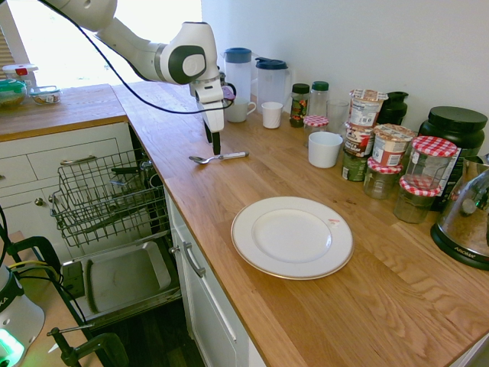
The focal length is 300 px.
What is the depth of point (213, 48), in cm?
73.3
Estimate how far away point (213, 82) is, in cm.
76.7
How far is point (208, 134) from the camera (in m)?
0.93
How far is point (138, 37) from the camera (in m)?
0.70
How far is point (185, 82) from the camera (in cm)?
69.1
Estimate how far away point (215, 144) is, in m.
0.85
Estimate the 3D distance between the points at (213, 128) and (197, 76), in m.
0.14
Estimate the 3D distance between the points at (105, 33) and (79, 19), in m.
0.11
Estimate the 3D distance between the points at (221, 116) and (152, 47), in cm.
22.3
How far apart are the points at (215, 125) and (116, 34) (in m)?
0.29
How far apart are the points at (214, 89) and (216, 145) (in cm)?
16.5
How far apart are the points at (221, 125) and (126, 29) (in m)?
0.30
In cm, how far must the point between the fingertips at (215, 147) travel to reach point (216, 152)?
5.0
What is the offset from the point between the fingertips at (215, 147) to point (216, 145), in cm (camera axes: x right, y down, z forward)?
1.1, 0.1, -6.2
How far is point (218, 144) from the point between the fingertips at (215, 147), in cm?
6.4
